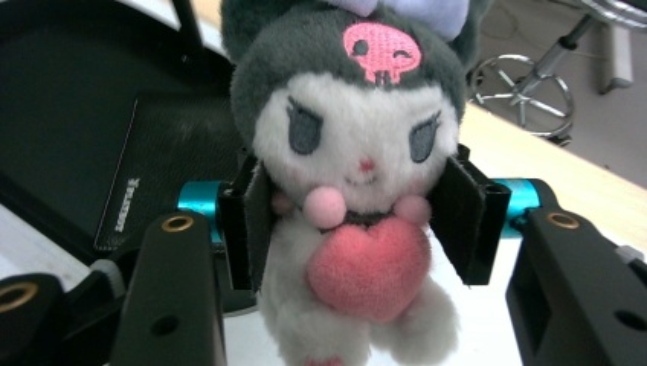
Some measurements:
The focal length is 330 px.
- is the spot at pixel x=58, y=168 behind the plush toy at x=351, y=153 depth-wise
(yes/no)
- Yes
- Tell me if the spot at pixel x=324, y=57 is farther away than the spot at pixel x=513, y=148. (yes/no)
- No
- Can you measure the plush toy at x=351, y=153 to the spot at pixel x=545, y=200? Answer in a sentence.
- The Euclidean distance from the plush toy at x=351, y=153 to the spot at pixel x=545, y=200 measures 0.054 metres.
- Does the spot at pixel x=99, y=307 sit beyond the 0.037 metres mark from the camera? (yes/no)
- Yes
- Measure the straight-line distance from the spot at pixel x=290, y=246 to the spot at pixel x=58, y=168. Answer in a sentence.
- The estimated distance from the spot at pixel x=58, y=168 to the spot at pixel x=290, y=246 is 0.204 metres.
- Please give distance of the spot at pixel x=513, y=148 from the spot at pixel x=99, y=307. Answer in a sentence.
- As the crow flies, the spot at pixel x=513, y=148 to the spot at pixel x=99, y=307 is 0.294 metres.
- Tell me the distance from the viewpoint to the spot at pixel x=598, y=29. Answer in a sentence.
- The spot at pixel x=598, y=29 appears at a camera distance of 1.410 metres.
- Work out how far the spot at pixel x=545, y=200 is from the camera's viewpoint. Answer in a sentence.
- The depth of the spot at pixel x=545, y=200 is 0.083 metres.
